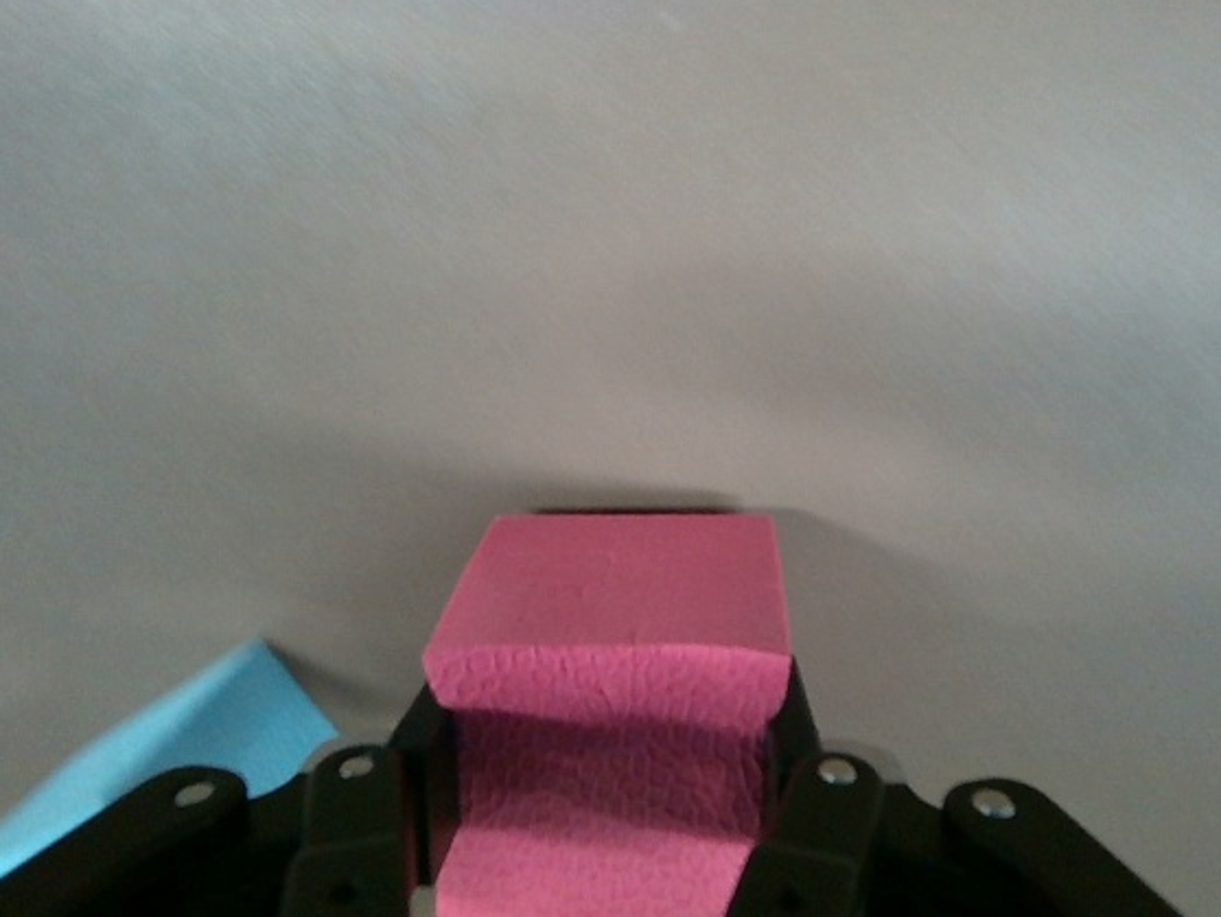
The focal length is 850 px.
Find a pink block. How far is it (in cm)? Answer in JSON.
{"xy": [609, 659], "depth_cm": 12.6}
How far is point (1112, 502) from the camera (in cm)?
19.4
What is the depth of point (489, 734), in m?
0.130
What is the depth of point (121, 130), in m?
0.182
